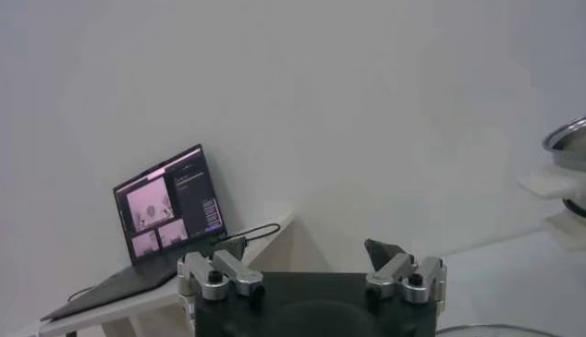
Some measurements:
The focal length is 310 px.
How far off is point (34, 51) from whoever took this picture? Point (34, 51) appears at a camera distance of 0.996 meters.
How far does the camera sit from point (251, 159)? Point (251, 159) appears at a camera distance of 0.782 meters.
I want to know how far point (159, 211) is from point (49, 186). The distance separating point (159, 211) and point (49, 186) is roughly 0.517 meters.
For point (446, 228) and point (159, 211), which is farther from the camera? Comparing how far point (446, 228) and point (159, 211) are from the camera, the farther is point (159, 211).
